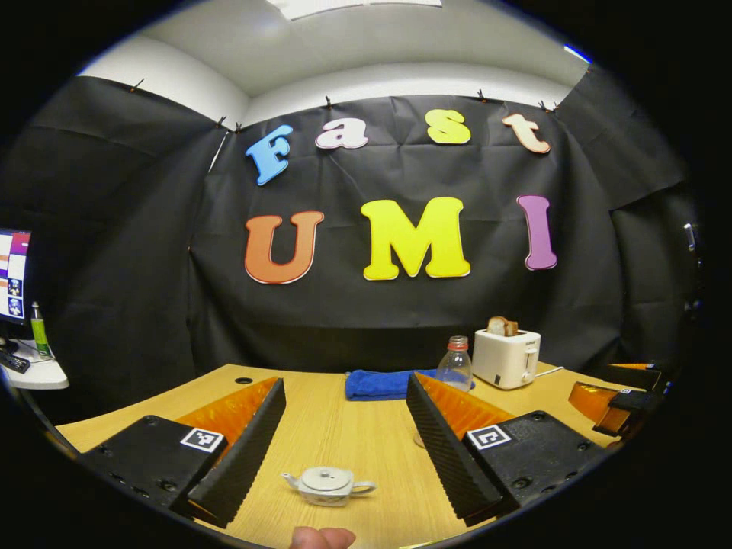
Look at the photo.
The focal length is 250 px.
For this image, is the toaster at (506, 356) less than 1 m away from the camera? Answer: Yes.
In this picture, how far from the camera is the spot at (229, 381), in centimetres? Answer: Approx. 54.0 cm.
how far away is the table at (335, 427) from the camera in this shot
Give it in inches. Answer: Approx. 14.5 in.
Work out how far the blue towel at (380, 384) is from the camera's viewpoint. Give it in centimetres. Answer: Approx. 54.5 cm.
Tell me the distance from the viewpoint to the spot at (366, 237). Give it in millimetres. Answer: Approx. 782 mm.
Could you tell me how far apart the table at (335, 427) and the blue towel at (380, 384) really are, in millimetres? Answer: Approx. 200 mm.
